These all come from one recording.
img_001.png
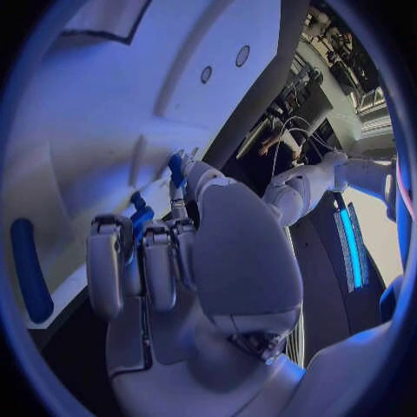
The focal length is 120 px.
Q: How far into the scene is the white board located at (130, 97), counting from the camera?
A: About 5.1 cm
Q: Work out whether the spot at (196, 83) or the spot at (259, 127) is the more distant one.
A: The spot at (259, 127)
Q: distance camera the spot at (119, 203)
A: About 11.0 cm
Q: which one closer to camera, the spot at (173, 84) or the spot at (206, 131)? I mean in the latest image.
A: The spot at (173, 84)
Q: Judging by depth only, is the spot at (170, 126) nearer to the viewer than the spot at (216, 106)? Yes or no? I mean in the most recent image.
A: Yes
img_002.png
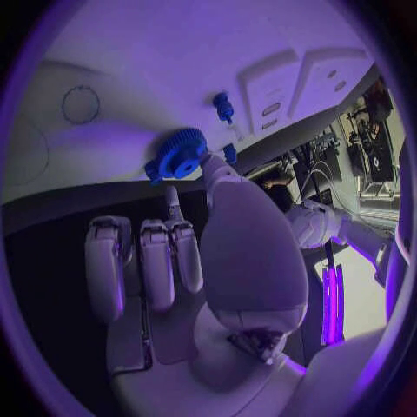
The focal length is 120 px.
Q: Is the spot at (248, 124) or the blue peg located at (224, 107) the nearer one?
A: The blue peg located at (224, 107)
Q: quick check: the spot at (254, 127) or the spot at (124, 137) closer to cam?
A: The spot at (124, 137)
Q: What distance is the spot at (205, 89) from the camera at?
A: About 7.1 cm
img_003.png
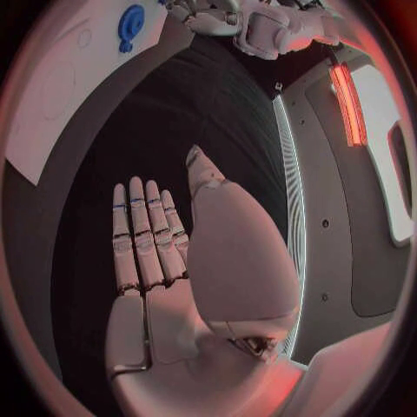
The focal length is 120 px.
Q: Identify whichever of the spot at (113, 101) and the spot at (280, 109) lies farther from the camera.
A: The spot at (280, 109)
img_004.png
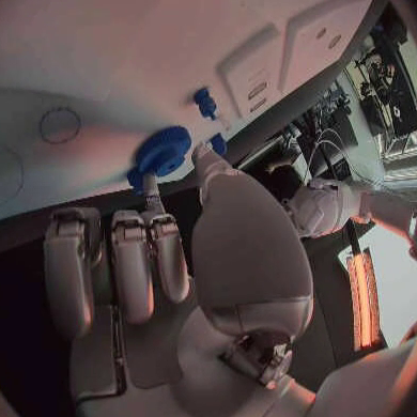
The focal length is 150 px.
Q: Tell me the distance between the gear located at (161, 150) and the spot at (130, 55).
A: About 7.9 cm
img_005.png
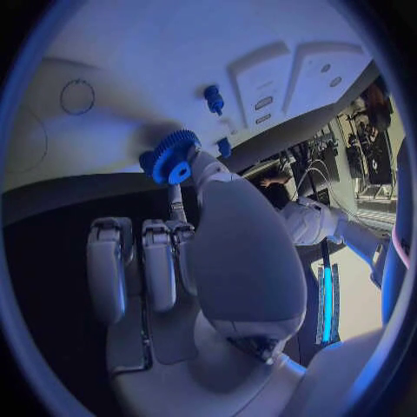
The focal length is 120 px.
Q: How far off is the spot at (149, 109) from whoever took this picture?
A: About 7.7 cm
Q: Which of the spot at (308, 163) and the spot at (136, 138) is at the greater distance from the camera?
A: The spot at (308, 163)
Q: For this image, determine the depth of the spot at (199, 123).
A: About 12.4 cm
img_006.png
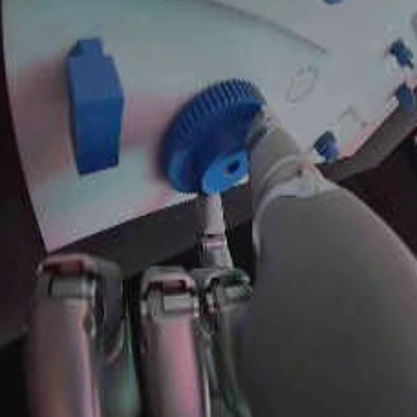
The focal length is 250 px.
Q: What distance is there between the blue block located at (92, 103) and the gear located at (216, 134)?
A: About 6.6 cm
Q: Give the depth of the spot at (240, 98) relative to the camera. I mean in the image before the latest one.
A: About 9.7 cm
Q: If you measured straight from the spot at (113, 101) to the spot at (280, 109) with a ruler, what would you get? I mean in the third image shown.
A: About 261.2 cm
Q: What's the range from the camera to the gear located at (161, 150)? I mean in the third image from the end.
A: About 12.2 cm
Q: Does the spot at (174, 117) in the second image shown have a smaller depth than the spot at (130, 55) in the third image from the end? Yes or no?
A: No
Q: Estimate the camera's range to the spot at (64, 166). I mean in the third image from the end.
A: About 6.8 cm
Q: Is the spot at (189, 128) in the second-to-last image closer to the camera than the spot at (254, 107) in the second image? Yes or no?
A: No
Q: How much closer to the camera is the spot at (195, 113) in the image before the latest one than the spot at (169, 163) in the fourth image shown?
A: 2.9 cm
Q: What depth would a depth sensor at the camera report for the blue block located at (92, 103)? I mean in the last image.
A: About 5.5 cm
